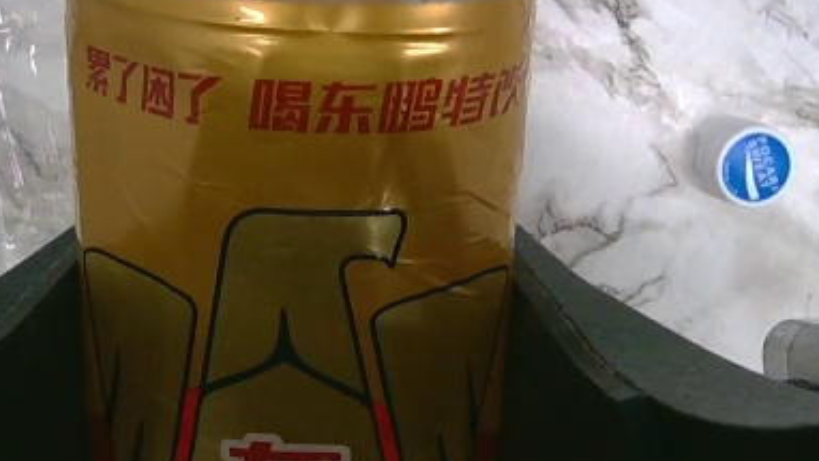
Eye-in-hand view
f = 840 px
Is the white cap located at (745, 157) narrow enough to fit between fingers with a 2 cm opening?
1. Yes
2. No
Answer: 2
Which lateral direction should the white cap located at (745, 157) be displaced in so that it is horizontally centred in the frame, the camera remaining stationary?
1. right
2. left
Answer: 2
